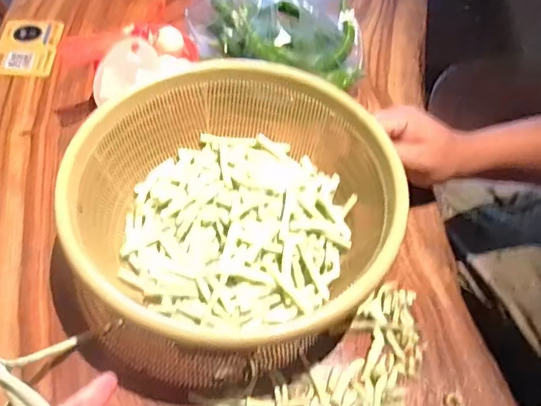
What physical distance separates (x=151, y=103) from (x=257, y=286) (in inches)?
9.33

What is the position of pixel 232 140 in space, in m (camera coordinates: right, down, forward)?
(-0.047, -0.076, 0.629)

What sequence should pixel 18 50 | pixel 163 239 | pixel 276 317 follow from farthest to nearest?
pixel 18 50, pixel 163 239, pixel 276 317

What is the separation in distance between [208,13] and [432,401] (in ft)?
1.777

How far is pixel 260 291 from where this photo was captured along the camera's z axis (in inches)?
19.52

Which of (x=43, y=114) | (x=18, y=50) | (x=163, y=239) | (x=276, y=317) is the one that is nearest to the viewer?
(x=276, y=317)

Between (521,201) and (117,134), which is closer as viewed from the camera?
(117,134)

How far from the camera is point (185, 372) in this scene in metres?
0.490

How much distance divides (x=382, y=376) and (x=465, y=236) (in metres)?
0.369

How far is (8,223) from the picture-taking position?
576 millimetres

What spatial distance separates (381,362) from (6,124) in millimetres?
551

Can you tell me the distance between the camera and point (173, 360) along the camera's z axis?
0.496 m

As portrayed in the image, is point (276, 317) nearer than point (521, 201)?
Yes

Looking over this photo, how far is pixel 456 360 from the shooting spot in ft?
1.698

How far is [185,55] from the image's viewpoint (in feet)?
2.247

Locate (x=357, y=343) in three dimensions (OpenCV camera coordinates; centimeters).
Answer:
(8.5, 13.9, 51.6)

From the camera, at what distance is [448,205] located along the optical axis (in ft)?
2.717

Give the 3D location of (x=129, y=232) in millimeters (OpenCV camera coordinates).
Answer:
(-155, 32, 551)

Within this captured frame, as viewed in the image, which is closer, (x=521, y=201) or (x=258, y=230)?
(x=258, y=230)

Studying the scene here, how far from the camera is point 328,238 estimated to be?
1.804 ft

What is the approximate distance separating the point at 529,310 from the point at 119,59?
61.1 cm

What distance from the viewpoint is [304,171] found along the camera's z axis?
60.4 centimetres

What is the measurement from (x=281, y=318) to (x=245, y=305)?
36 millimetres
